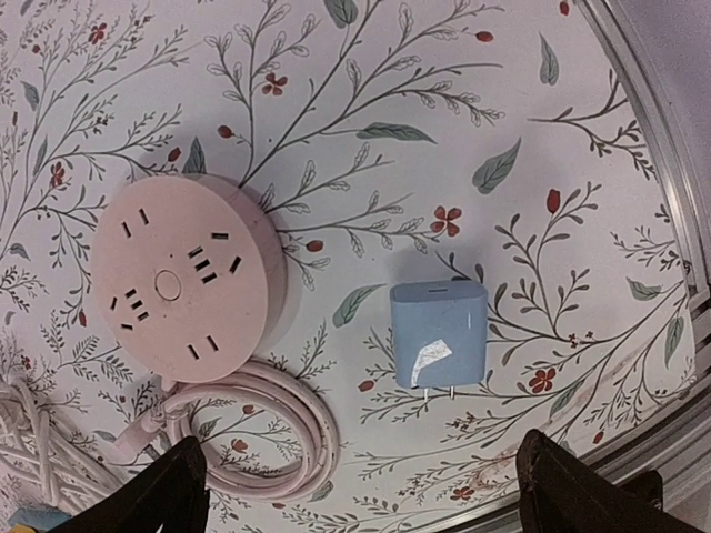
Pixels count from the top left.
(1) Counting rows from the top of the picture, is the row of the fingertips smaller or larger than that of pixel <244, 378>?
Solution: Larger.
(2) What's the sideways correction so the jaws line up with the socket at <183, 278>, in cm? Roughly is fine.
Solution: Left by 8 centimeters.
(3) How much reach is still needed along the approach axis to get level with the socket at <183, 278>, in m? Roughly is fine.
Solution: About 0.08 meters.
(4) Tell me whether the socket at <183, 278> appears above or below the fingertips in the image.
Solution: Above.
